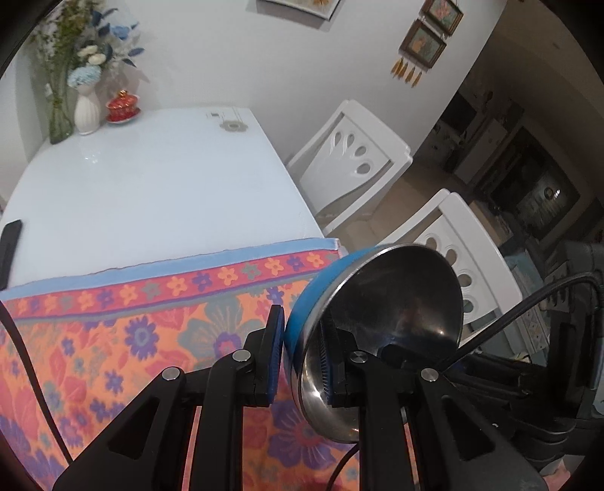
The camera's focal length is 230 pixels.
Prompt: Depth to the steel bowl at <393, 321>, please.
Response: The depth is 15.0 cm.

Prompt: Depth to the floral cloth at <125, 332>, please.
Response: The depth is 22.0 cm.

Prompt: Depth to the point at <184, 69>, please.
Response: The depth is 49.1 cm.

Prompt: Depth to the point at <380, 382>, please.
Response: The depth is 6.3 cm.

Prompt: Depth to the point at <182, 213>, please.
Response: The depth is 36.9 cm.

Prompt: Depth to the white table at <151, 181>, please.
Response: The depth is 38.5 cm.

